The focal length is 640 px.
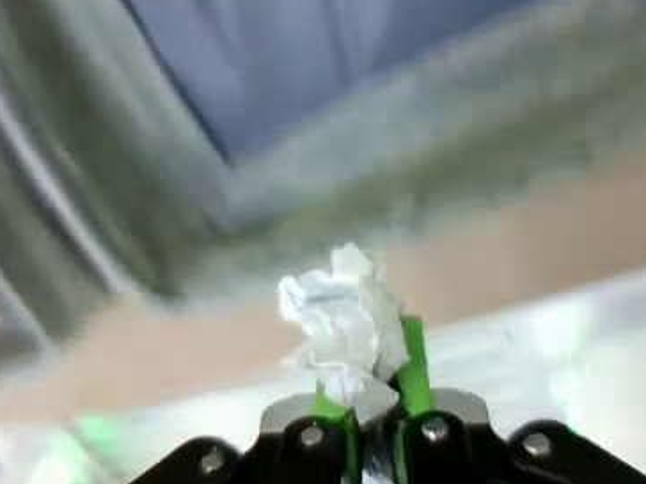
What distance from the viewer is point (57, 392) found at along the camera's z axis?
49.9 cm

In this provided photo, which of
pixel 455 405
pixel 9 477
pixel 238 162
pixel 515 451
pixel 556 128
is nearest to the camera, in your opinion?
pixel 515 451

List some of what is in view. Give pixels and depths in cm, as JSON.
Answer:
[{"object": "crumpled white paper ball", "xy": [346, 318], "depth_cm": 13.0}]

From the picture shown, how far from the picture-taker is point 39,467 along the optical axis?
79.8cm

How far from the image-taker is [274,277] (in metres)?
0.257

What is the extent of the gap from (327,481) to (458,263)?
242mm

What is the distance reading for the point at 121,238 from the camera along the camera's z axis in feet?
0.951

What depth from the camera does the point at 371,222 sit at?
243 millimetres

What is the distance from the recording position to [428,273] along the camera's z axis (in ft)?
1.102

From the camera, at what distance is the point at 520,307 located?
33.2 cm

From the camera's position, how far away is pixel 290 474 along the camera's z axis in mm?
99

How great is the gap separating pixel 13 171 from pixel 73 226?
102mm

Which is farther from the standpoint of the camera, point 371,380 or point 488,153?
point 488,153

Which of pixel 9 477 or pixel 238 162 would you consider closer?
pixel 238 162

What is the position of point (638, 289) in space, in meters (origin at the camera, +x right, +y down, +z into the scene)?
(0.234, 0.039, 0.445)

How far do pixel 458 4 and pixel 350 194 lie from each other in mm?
94

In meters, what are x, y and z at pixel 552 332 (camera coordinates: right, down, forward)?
(0.182, 0.074, 0.493)

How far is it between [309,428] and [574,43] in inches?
7.70
